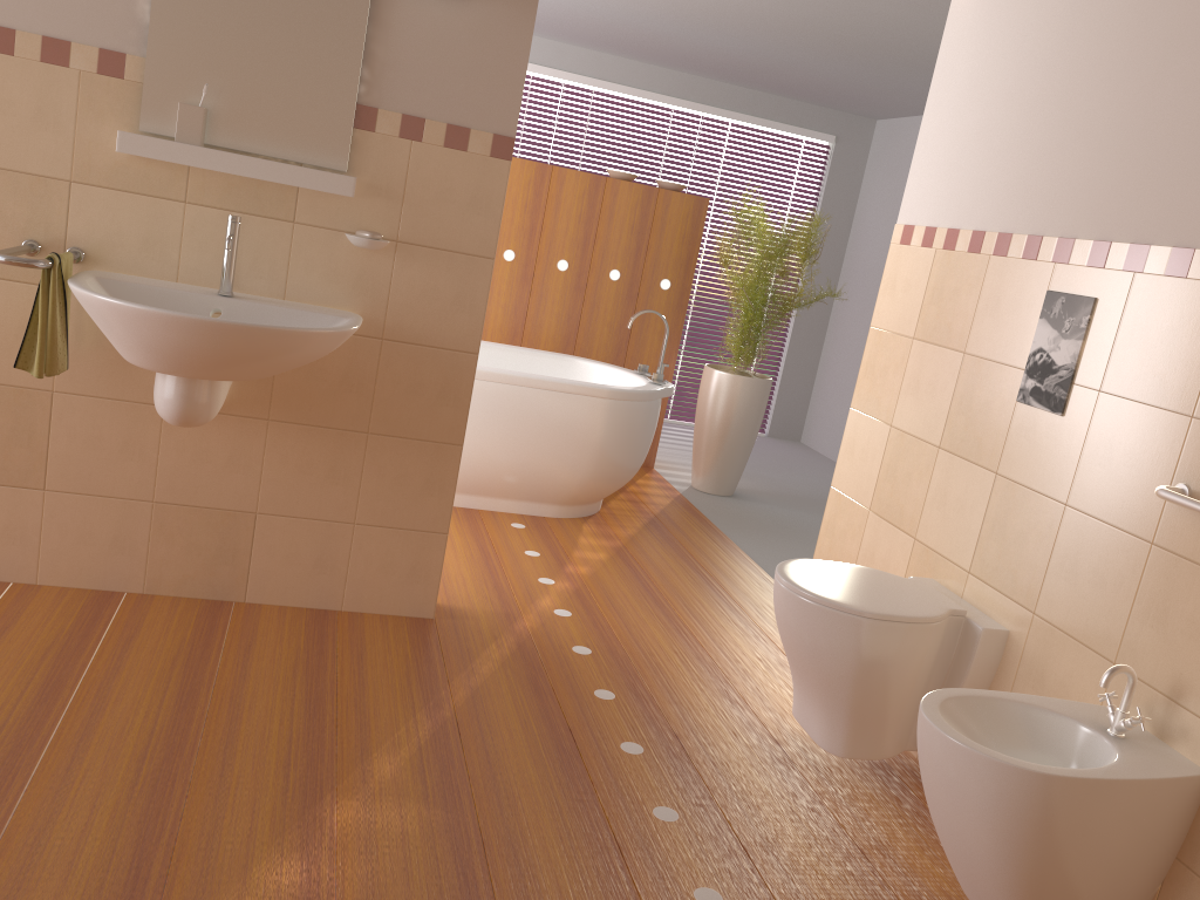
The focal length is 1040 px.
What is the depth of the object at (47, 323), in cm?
248.1
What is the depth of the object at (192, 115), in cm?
253.0
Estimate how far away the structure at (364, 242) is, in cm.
272.9
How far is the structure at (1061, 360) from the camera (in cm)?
246.8
